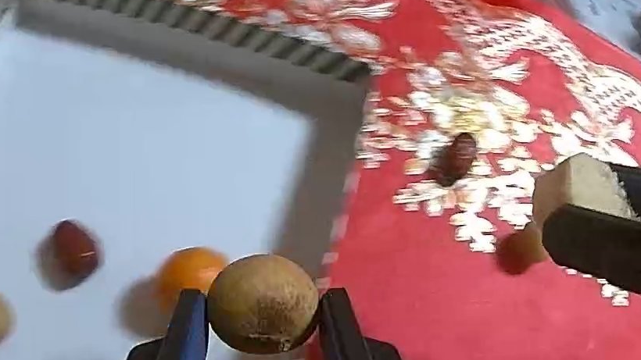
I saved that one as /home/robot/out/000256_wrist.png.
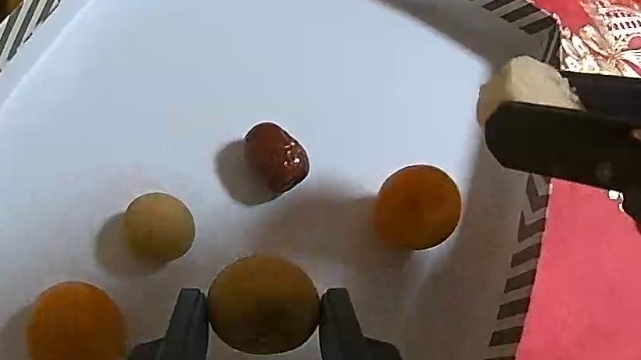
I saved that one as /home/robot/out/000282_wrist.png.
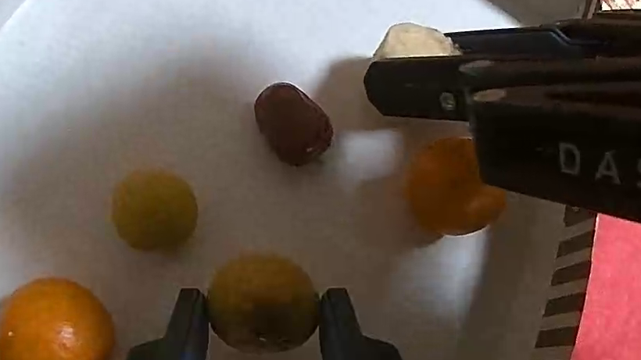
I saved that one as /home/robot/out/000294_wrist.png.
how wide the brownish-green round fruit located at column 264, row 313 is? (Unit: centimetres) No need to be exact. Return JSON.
{"estimate_cm": 3}
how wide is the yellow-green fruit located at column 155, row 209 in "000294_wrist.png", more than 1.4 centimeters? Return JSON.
{"estimate": true}
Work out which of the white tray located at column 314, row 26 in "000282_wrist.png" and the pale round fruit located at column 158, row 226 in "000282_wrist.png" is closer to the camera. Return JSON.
{"estimate": "pale round fruit"}
